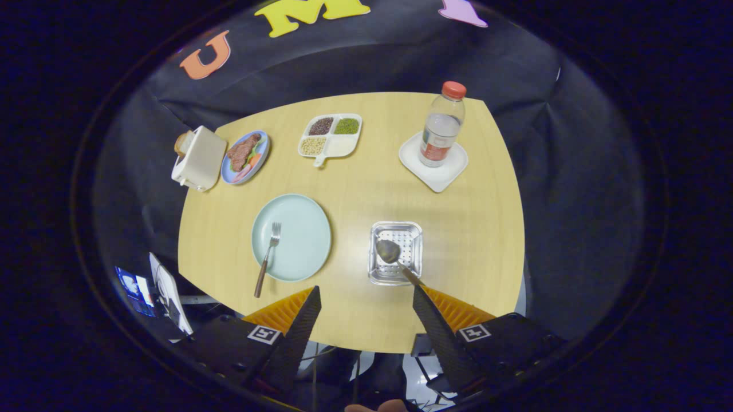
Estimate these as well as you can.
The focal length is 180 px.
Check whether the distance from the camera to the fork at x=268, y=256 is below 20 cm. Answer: no
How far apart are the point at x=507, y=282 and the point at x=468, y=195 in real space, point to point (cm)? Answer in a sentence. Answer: distance from the point at x=507, y=282 to the point at x=468, y=195 is roughly 24.3 cm
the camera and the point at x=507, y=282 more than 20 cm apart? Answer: yes
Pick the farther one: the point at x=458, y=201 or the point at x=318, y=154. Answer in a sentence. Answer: Given the point at x=458, y=201 and the point at x=318, y=154, the farther one from the lens is the point at x=318, y=154.
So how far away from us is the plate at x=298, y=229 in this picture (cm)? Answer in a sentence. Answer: Along the camera's viewing axis, the plate at x=298, y=229 is 37.5 cm out.
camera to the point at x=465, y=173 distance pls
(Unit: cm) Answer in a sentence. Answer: The distance from the camera to the point at x=465, y=173 is 37.3 cm.
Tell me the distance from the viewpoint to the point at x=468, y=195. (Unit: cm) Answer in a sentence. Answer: Relative to the camera, the point at x=468, y=195 sits at a depth of 35.8 cm.
